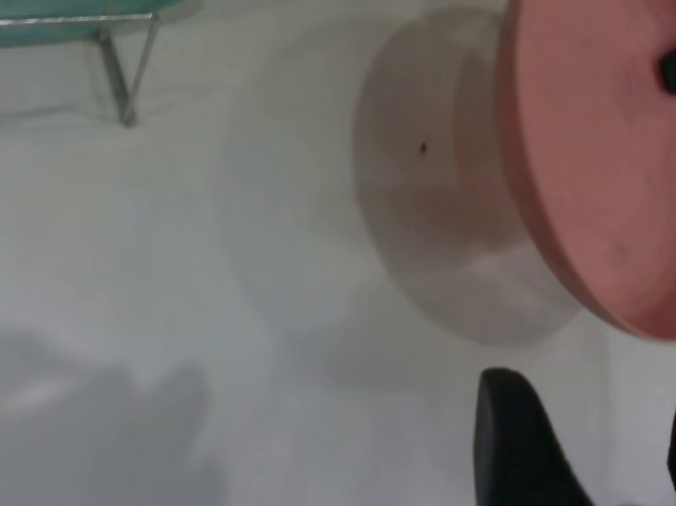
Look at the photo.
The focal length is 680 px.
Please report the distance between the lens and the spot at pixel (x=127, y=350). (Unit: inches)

12 in

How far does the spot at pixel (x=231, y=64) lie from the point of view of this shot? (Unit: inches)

13 in

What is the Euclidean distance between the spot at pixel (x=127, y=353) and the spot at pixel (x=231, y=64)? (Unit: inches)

6 in

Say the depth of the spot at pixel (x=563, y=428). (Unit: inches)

16 in

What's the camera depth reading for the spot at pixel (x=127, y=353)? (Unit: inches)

12 in

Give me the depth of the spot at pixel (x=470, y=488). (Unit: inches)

15 in

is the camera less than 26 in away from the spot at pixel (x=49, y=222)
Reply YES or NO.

YES

